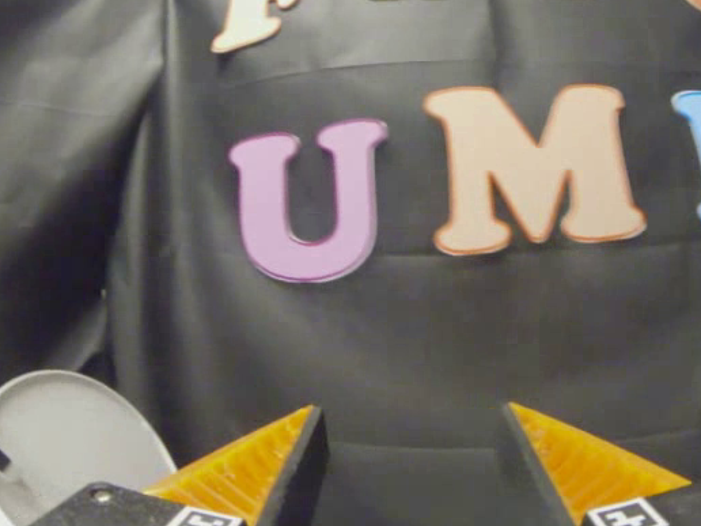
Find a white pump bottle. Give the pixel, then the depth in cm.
The camera can't see the white pump bottle from here.
